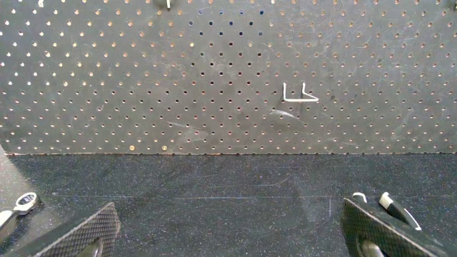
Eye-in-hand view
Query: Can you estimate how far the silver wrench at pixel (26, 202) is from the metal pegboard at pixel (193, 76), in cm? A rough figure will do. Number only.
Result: 26
